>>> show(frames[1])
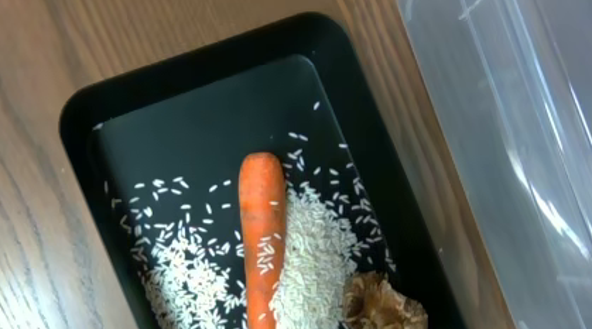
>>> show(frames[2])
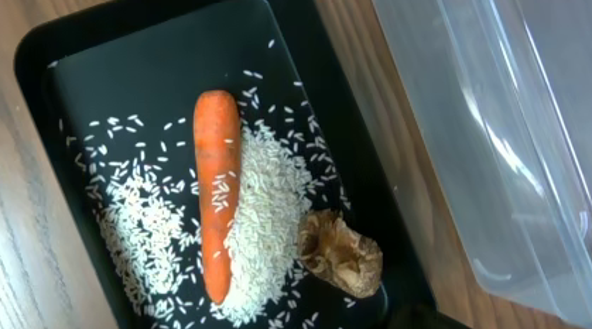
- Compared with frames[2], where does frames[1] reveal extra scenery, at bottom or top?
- Top
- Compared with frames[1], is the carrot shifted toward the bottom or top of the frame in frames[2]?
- Top
